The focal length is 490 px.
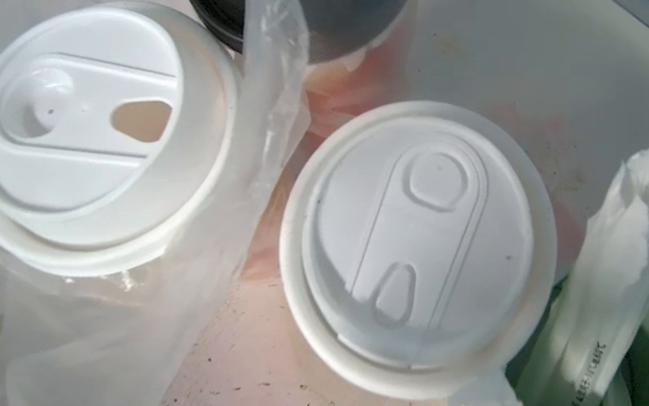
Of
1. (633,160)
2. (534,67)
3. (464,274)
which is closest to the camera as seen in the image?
(633,160)

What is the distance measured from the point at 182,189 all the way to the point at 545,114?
0.266 metres

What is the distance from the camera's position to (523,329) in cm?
14.1

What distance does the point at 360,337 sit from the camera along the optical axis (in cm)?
14.2

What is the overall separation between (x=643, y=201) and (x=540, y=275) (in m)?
0.038

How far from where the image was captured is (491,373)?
138 mm

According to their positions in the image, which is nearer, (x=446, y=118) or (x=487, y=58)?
(x=446, y=118)

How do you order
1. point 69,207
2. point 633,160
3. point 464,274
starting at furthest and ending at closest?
point 69,207, point 464,274, point 633,160

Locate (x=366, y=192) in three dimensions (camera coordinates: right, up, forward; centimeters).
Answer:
(1.4, 0.3, 15.4)

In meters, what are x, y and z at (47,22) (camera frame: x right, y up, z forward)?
(-0.090, 0.058, 0.186)

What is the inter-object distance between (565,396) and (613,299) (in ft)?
0.248

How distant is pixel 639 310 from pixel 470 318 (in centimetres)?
6.3

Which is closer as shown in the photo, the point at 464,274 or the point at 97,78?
the point at 464,274

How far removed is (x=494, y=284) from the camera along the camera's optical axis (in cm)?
14.1

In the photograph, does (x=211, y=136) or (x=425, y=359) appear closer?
(x=425, y=359)

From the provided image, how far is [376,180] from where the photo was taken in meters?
0.154

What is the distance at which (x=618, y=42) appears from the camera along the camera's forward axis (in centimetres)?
32.8

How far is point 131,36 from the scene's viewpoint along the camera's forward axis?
17.7 cm

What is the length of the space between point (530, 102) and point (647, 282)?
0.222 meters

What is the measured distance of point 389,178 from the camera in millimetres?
153

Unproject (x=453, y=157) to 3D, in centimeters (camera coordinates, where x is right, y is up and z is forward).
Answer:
(4.2, 1.3, 15.0)

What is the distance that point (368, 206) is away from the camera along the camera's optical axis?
15.2 cm

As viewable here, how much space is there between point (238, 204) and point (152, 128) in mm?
35
